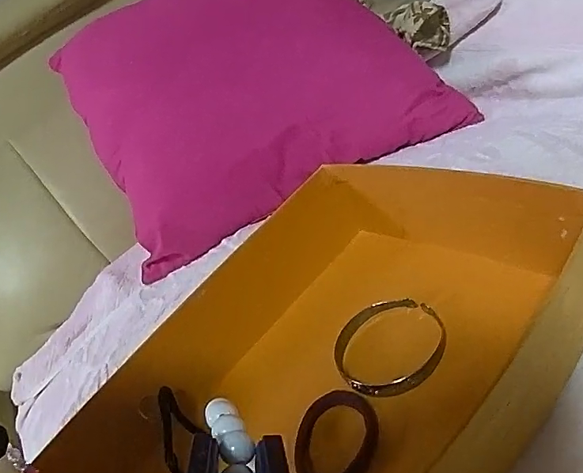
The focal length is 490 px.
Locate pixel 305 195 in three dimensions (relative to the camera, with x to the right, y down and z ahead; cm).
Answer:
(1.0, -2.7, 32.9)

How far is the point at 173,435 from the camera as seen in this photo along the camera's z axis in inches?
10.88

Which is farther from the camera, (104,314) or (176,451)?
(104,314)

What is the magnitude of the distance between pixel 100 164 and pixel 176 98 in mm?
156

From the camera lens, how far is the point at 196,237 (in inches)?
18.68

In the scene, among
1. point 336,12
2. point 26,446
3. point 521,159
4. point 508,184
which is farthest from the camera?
point 336,12

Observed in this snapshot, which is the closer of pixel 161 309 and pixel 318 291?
pixel 318 291

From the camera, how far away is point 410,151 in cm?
46.9

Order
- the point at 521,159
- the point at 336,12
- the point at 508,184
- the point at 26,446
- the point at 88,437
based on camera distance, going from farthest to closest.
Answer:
the point at 336,12 → the point at 26,446 → the point at 521,159 → the point at 88,437 → the point at 508,184

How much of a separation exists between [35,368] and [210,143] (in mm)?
313

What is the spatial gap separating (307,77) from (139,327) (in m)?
0.293

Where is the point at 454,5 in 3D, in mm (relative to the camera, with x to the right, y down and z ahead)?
(222, -314, 577)

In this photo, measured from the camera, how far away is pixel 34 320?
513mm

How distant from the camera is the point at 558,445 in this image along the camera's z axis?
0.170m

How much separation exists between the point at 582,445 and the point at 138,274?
460 mm

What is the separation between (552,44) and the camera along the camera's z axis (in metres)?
0.476

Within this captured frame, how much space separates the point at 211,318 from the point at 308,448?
110 mm

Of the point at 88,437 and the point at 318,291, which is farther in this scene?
the point at 318,291

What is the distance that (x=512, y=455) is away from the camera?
0.167 metres

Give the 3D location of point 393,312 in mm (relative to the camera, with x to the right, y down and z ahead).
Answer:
(59, 42, 274)

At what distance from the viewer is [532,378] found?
0.160m

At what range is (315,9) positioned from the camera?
51.6cm

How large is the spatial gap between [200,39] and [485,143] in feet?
1.013
